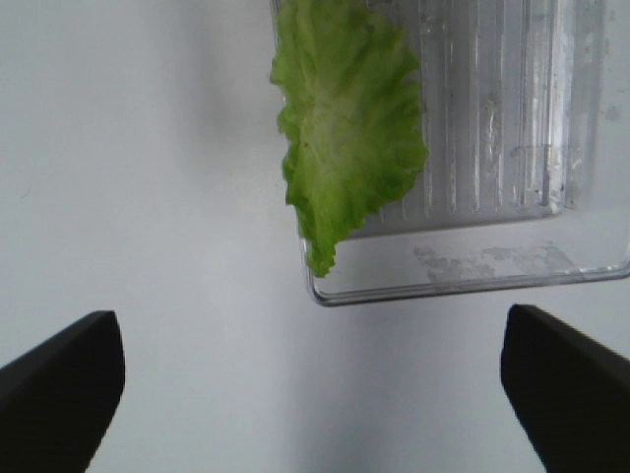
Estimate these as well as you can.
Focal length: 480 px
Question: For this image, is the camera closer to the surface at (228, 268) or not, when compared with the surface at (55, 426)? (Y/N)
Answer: N

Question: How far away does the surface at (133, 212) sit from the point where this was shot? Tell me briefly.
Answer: Maybe 237 millimetres.

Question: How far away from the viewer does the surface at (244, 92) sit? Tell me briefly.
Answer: 221 millimetres from the camera.

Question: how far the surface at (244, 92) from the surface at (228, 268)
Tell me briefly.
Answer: Around 87 millimetres.

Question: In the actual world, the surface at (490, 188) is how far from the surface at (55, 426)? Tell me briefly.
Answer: Close to 203 millimetres.

